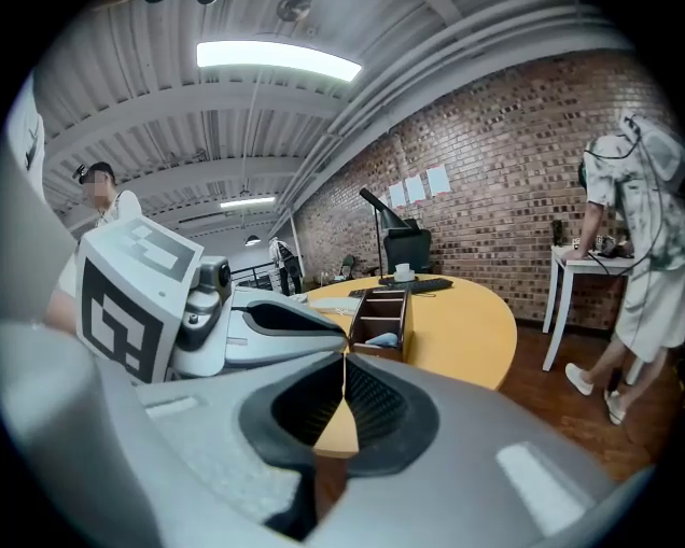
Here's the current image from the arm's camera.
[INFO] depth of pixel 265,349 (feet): 0.3
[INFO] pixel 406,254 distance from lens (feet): 5.2
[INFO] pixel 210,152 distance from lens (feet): 6.0
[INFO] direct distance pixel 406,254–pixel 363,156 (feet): 5.5
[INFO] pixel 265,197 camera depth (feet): 10.5
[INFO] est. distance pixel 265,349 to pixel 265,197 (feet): 12.8
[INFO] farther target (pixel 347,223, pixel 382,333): pixel 347,223
